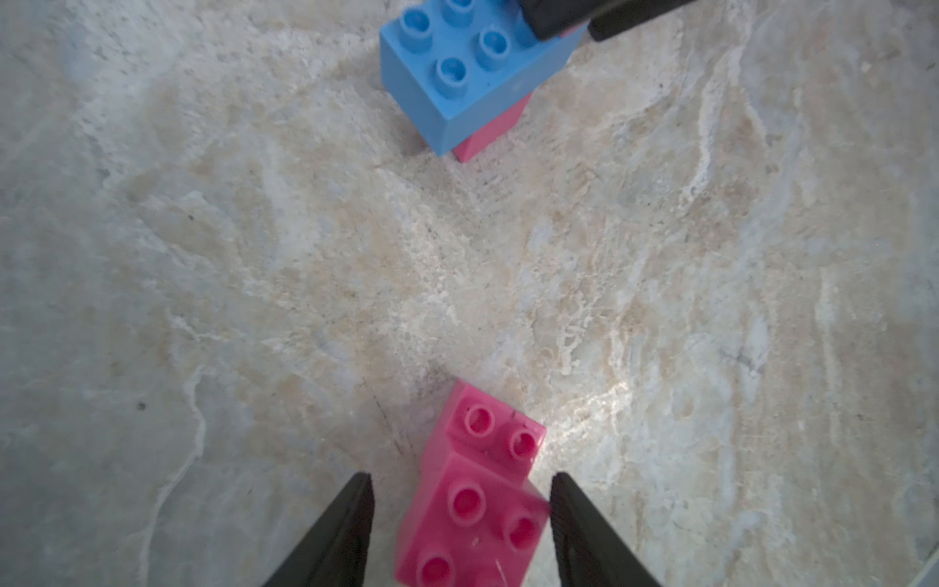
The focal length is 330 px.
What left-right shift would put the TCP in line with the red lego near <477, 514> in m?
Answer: 0.004 m right
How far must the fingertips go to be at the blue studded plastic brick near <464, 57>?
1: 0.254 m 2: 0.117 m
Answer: 2
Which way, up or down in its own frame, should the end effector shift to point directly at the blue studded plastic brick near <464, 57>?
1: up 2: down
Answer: 1
